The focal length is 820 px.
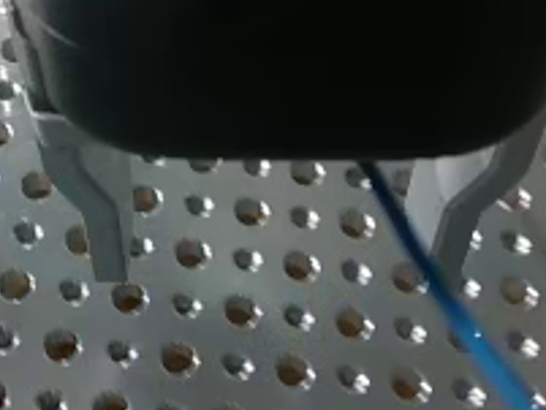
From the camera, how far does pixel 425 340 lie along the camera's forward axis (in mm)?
213

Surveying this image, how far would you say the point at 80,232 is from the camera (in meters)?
0.213

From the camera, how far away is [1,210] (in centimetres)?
21.2

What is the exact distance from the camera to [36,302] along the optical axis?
0.663ft

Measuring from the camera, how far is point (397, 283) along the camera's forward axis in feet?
0.719

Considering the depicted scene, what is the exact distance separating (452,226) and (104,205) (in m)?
0.061

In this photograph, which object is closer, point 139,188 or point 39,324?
point 39,324

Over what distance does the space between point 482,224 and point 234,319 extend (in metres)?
0.074

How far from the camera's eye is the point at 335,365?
0.207 m

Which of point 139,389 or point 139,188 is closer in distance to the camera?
point 139,389

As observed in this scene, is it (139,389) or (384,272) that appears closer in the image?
(139,389)

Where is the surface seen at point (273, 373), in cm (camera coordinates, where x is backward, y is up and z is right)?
(-20.3, -4.2, 0.0)

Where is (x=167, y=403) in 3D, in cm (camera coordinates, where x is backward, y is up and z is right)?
(-19.6, -4.8, -2.5)

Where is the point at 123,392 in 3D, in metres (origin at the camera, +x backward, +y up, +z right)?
(-0.196, -0.045, -0.036)

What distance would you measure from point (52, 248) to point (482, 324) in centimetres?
11.3

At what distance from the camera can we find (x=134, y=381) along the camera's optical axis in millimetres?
197

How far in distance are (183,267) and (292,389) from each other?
0.136 ft

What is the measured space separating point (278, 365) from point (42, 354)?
0.058 meters

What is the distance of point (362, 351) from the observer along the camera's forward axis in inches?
8.24

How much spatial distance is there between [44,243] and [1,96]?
0.158 ft

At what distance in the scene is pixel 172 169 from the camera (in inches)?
8.82
